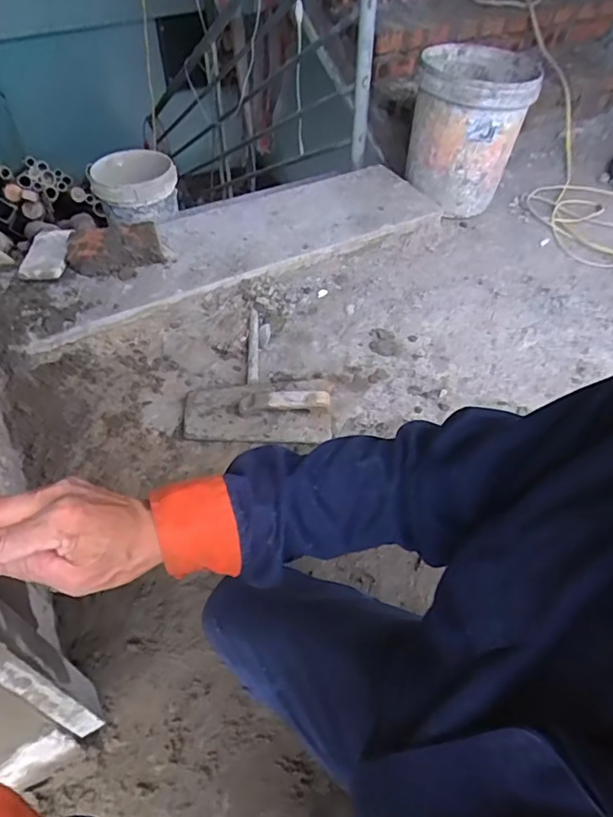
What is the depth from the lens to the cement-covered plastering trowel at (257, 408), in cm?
105.4
